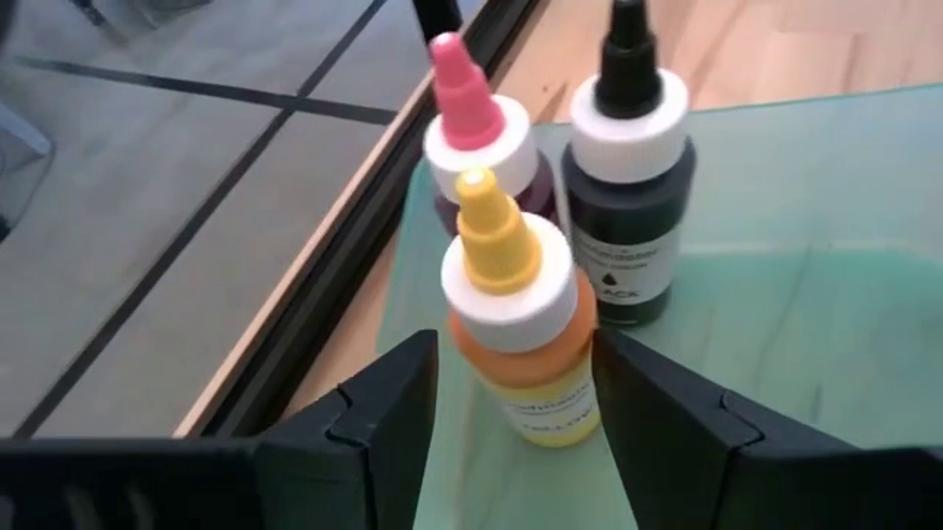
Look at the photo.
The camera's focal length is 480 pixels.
To be in the horizontal centre of the wrist-camera image, the small dark dropper would need to be nudged to the left.
In camera directions, the small dark dropper at <629, 81> must be moved to the yellow bottle at <516, 286> by 0.025m to the left, 0.043m down and 0.006m back.
